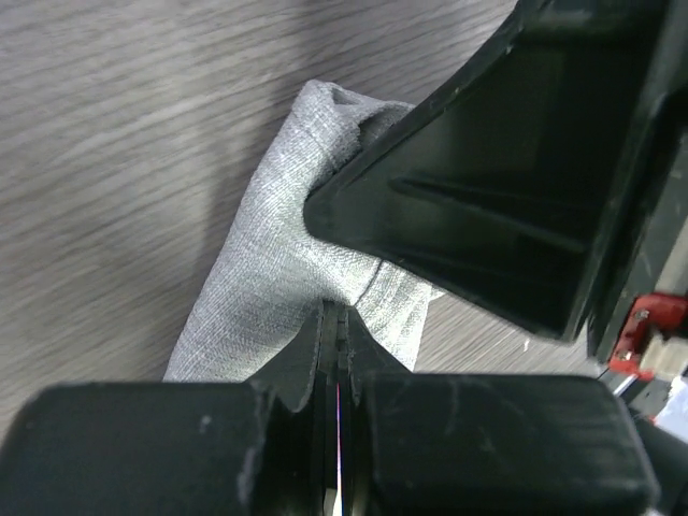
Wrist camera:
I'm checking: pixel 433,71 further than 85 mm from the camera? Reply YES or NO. YES
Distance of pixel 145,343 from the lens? 129 mm
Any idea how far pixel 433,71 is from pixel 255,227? 90 mm
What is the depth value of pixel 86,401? 33 mm
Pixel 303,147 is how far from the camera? 125 mm
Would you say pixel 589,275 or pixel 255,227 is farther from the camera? Pixel 255,227
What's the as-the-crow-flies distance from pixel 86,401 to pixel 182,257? 99 mm
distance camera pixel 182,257 127 mm
